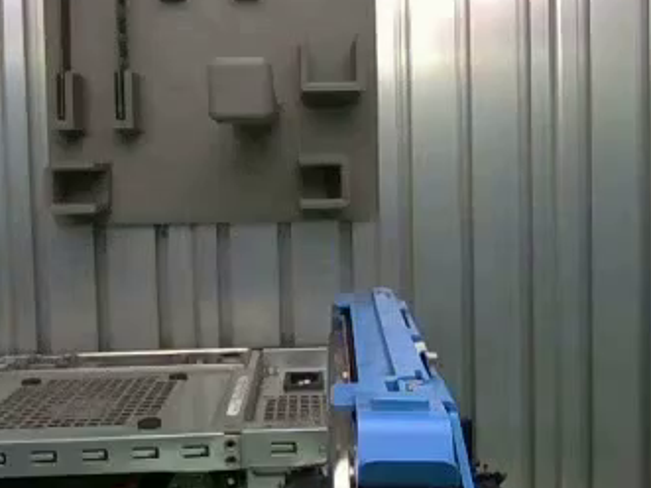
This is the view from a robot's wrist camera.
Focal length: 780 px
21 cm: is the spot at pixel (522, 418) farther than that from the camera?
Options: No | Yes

Yes

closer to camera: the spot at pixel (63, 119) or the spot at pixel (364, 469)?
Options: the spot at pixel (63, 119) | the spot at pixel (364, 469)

the spot at pixel (364, 469)

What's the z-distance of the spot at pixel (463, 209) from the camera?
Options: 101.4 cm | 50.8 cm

50.8 cm

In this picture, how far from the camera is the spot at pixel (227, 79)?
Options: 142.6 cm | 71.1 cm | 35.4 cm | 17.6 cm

35.4 cm

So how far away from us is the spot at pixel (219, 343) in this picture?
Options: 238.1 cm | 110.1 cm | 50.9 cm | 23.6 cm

50.9 cm

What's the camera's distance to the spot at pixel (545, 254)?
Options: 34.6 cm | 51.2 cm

51.2 cm

